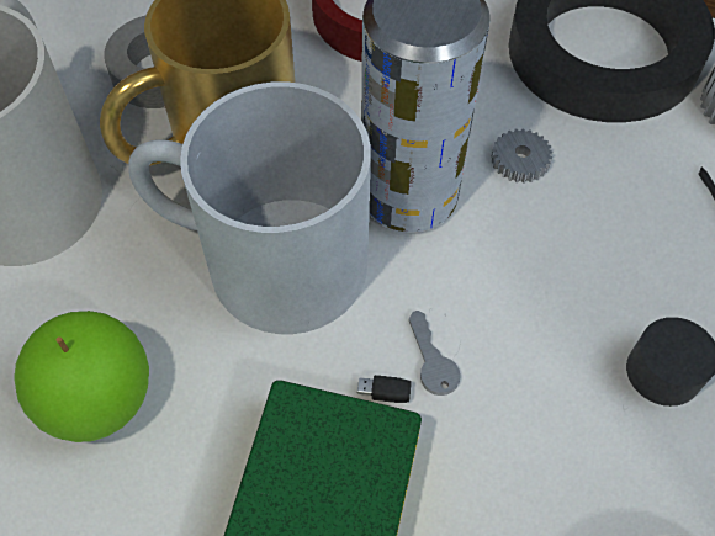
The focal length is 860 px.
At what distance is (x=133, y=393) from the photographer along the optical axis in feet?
1.24

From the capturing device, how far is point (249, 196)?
456 mm

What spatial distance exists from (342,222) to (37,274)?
0.18 metres

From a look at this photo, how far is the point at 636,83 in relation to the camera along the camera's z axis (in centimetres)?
48.7

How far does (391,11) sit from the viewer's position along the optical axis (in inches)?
14.19

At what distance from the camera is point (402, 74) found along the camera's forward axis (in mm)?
360

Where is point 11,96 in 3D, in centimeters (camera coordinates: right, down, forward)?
(-18.7, -9.3, 45.7)

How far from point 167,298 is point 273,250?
0.10 m

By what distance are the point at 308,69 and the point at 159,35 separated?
117 millimetres

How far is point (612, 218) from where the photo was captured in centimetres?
46.9

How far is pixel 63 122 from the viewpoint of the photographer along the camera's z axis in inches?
16.19

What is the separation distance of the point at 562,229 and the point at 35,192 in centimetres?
27.1

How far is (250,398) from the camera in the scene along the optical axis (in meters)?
0.41

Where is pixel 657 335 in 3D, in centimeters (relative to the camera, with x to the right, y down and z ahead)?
(13.8, 3.1, 40.8)

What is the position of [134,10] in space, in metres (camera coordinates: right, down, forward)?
(-0.144, -0.167, 0.552)

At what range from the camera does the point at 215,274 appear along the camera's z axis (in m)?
0.41

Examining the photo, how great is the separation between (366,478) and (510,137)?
8.58 inches
